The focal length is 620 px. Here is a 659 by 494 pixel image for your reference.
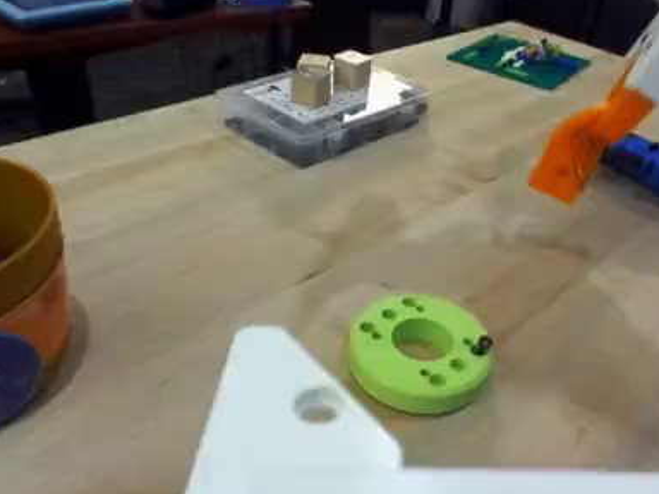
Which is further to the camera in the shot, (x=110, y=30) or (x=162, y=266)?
(x=110, y=30)

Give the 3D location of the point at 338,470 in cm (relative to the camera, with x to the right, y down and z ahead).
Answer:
(0.1, 3.3, 9.1)

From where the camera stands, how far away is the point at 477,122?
0.69 meters

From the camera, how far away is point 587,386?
0.37 m

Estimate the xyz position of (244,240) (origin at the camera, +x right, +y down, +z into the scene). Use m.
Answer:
(-0.063, -0.004, 0.485)

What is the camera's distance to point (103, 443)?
332 mm

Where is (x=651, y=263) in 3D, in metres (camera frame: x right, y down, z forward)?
(0.262, 0.013, 0.483)

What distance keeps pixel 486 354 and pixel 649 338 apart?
0.13 metres

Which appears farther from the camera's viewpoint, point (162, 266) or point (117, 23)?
point (117, 23)

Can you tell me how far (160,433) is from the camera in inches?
13.35

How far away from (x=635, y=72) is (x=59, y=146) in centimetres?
48.5

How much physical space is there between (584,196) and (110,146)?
0.44 m

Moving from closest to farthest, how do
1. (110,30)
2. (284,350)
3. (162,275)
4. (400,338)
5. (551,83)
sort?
(284,350) → (400,338) → (162,275) → (551,83) → (110,30)

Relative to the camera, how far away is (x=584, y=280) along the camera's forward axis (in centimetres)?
46.1

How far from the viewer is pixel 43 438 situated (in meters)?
0.34

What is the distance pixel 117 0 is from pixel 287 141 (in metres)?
0.82

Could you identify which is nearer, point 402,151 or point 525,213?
point 525,213

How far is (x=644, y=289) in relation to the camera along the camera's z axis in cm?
45.5

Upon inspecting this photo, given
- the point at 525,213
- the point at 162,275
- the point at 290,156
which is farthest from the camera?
the point at 290,156

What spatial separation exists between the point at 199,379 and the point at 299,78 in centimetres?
33.0

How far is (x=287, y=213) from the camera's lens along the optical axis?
519mm

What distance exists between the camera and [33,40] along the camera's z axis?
113.4 centimetres

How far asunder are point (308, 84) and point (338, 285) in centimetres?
23.5
